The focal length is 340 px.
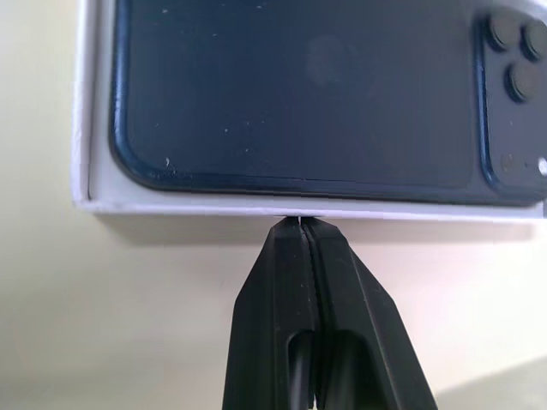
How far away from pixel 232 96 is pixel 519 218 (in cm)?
12.9

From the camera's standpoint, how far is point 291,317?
58 mm

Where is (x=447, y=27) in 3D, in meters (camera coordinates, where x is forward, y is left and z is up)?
(0.120, -0.062, 0.063)

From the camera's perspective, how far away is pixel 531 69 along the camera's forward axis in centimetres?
13.3

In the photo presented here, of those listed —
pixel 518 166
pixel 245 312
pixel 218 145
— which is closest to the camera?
pixel 245 312

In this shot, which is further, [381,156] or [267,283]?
[381,156]

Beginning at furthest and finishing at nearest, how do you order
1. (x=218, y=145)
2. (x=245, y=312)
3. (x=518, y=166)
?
(x=518, y=166), (x=218, y=145), (x=245, y=312)

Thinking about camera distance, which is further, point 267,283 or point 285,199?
point 285,199

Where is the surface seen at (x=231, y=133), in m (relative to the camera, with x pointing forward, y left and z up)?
(0.089, 0.011, 0.019)

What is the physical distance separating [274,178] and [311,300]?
3.9 centimetres

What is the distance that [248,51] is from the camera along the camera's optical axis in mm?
92

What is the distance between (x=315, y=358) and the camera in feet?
0.20

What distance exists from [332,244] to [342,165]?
0.03m

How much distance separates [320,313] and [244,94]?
60mm

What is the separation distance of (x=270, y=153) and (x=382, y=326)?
52mm

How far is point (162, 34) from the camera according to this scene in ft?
0.28

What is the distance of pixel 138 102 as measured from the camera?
3.24 inches

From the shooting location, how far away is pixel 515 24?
0.427 ft

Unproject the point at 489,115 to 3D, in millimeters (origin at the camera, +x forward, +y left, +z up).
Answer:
(125, -80, 33)

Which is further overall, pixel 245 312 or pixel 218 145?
pixel 218 145

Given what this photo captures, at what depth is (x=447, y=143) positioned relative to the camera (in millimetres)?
117

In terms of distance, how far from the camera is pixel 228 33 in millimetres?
90

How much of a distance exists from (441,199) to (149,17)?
105 mm
